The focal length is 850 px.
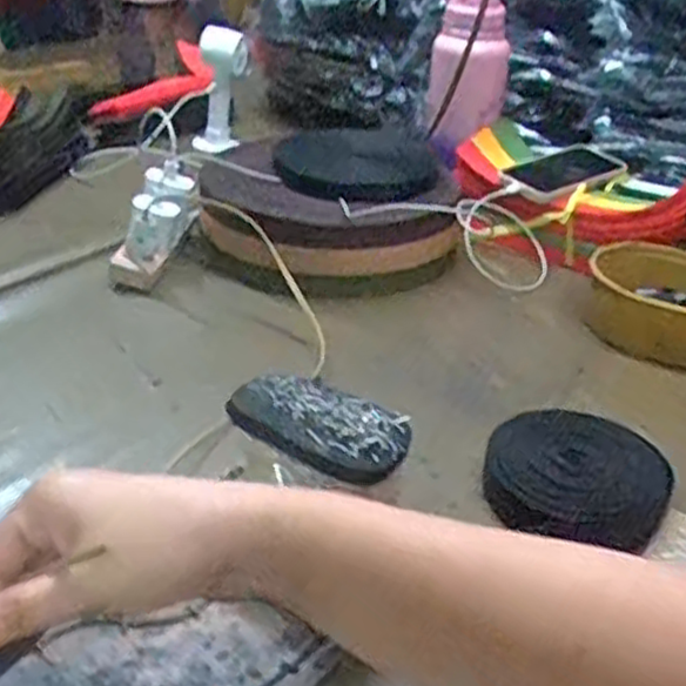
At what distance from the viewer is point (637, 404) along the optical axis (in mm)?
732

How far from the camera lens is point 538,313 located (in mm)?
805

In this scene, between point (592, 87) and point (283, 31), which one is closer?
point (592, 87)

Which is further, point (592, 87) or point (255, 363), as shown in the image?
point (592, 87)

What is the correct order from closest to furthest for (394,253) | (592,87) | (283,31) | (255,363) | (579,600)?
(579,600) < (255,363) < (394,253) < (592,87) < (283,31)

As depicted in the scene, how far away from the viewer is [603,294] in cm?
75.5

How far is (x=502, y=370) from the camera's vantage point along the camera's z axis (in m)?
0.740

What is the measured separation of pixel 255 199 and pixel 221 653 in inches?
19.70

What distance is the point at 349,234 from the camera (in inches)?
30.90

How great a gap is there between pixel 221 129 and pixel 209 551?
2.903ft

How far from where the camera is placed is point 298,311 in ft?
2.507

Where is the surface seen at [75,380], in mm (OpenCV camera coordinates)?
(-211, 29, 685)

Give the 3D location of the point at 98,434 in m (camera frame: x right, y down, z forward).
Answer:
(-0.177, 0.066, 0.627)

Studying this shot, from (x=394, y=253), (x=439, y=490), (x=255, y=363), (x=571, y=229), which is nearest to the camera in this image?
(x=439, y=490)

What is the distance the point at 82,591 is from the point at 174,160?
60.2 cm

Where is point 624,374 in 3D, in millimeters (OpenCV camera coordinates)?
(247, 27, 740)

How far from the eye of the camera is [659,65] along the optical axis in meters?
0.931

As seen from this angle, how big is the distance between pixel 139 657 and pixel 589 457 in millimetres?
323

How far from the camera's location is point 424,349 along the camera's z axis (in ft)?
2.430

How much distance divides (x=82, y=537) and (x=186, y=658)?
143 mm

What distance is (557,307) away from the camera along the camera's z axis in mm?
821

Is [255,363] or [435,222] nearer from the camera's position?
[255,363]

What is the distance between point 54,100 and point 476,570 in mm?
938
